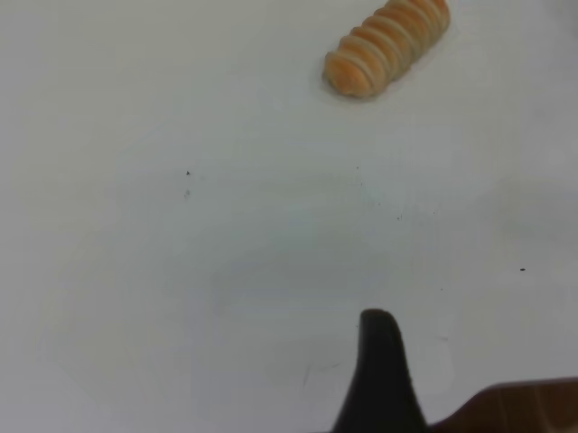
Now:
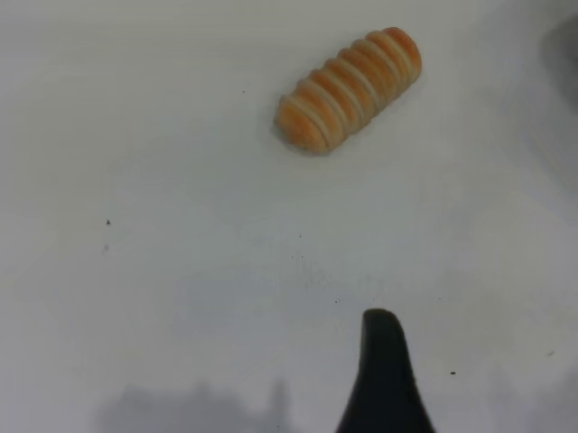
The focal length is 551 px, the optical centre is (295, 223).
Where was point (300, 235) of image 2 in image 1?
[357, 167]
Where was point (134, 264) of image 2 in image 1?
[212, 202]
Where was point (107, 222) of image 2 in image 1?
[187, 173]
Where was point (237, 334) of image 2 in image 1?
[309, 252]
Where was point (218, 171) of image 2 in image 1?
[277, 123]
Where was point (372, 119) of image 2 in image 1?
[412, 67]
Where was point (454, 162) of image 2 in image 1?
[495, 94]
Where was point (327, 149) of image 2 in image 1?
[372, 90]
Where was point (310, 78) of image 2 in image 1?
[351, 34]
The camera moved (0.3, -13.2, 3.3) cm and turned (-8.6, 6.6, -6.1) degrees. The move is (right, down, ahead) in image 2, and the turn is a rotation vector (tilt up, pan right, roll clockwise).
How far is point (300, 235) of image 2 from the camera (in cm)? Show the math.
Match in image 1: (357, 167)
Lens distortion: small
With the camera's turn undone = (357, 167) rotated by (8.6, -6.6, 6.1) degrees = (304, 86)
Shift in y = 86 - 235 = -149 px
Pixels from centre = 86 - 223 = -137 px
Depth = (focal length * move down - pixels from centre * move ahead) / shift = (551 * (-13.2) - (-137) * 3.3) / (-149) = (-7273.2 - (-452.1)) / (-149) = -6821.1 / (-149) = 45.8 cm
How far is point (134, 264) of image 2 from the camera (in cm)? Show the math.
Match in image 1: (212, 202)
Lens distortion: small
With the camera's turn undone = (212, 202) rotated by (8.6, -6.6, 6.1) degrees = (151, 104)
Shift in y = 104 - 264 = -160 px
Pixels from centre = 104 - 223 = -119 px
Depth = (focal length * move down - pixels from centre * move ahead) / shift = (551 * (-13.2) - (-119) * 3.3) / (-160) = (-7273.2 - (-392.7)) / (-160) = -6880.5 / (-160) = 43.0 cm
